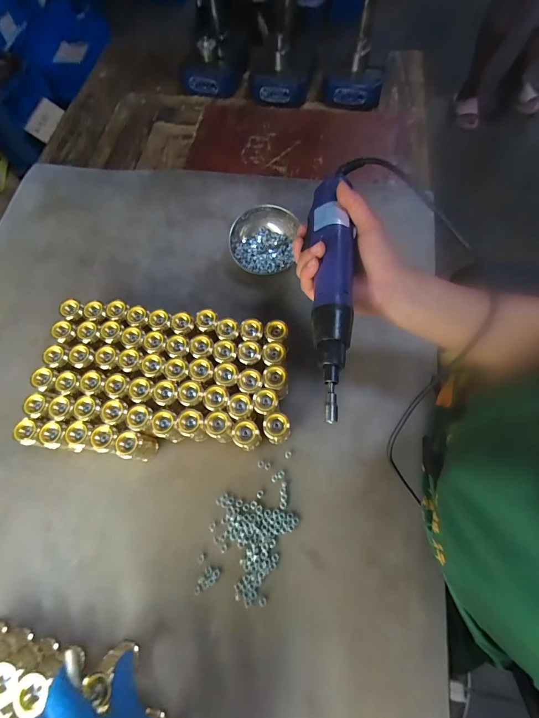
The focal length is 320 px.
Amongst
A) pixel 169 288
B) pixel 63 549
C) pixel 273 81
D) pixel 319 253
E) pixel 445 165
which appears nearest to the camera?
pixel 319 253

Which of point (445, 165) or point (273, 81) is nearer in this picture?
point (273, 81)

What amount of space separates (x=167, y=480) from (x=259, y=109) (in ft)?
2.38

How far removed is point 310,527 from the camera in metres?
0.39

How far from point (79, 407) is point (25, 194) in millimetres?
492

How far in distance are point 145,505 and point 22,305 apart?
14.63 inches

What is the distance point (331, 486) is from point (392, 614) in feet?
0.49

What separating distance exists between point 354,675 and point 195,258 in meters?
0.58

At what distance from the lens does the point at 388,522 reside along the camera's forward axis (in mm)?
391

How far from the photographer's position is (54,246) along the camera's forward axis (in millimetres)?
550

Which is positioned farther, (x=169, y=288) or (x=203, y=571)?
(x=169, y=288)

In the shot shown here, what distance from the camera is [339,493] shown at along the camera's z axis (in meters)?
0.40

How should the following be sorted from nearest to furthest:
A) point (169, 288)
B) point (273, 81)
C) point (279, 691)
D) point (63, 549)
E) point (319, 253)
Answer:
1. point (319, 253)
2. point (279, 691)
3. point (63, 549)
4. point (169, 288)
5. point (273, 81)

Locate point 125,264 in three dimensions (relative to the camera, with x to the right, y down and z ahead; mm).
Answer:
(-243, -160, 545)

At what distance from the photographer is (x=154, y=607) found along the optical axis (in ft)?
1.21

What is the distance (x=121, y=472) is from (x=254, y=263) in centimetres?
35.2

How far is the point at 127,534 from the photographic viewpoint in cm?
39.7

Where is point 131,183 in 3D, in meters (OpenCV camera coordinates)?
(-0.252, -0.322, 0.590)

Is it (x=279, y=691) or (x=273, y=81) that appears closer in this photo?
(x=279, y=691)

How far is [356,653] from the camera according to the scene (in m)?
0.35

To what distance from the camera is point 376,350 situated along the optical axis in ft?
1.48

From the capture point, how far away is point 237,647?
35.3 centimetres

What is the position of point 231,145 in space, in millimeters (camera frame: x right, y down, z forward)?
(-80, -448, 675)
